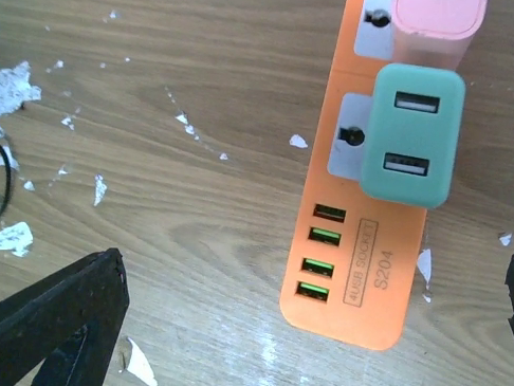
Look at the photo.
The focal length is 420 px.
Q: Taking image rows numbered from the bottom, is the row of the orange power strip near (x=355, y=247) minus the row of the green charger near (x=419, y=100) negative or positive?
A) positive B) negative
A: B)
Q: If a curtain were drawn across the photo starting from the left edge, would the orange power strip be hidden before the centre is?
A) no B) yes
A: A)
